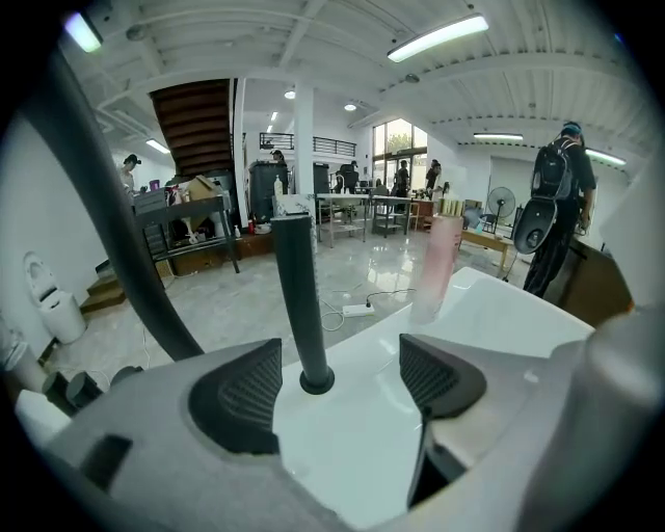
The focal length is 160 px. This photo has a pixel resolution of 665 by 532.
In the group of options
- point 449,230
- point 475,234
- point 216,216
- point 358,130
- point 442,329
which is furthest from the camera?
point 358,130

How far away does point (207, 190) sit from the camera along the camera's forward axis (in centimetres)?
147.1

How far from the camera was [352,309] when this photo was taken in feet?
3.69

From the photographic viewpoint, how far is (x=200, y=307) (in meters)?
1.07

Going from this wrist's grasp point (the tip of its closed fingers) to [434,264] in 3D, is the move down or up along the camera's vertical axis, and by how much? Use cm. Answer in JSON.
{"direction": "up", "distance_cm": 5.1}

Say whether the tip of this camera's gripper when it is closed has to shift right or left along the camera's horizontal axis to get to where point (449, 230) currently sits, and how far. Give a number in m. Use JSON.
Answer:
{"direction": "right", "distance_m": 0.152}

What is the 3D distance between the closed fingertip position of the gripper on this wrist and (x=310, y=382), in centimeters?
11.1

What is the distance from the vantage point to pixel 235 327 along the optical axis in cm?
92.7

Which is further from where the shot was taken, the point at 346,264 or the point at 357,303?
the point at 346,264

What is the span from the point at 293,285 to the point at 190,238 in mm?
2182

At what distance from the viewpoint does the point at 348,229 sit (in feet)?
8.22

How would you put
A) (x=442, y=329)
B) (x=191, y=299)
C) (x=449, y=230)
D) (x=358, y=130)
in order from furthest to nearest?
(x=358, y=130)
(x=191, y=299)
(x=442, y=329)
(x=449, y=230)

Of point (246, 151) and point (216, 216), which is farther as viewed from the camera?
point (246, 151)

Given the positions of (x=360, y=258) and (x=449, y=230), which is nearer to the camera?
(x=449, y=230)

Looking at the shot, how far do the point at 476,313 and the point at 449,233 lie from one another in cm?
23.0

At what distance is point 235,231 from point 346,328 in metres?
1.89

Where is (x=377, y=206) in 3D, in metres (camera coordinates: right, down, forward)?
(0.883, -1.209, 3.161)

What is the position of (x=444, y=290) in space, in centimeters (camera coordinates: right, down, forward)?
(17.9, 4.5, 22.9)

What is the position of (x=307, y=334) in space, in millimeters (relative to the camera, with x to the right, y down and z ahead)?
(-25, 62, 128)

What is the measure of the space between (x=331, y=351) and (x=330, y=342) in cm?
73.9

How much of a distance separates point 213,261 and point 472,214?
6.50 m

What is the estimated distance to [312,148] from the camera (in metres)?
1.94

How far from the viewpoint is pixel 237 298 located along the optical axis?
1221mm

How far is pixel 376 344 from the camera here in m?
0.22

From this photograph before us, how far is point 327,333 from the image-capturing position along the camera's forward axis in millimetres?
933

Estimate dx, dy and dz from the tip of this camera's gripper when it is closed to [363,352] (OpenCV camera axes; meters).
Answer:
(0.032, 0.078, 0.100)

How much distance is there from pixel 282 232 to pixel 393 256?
7.144 ft
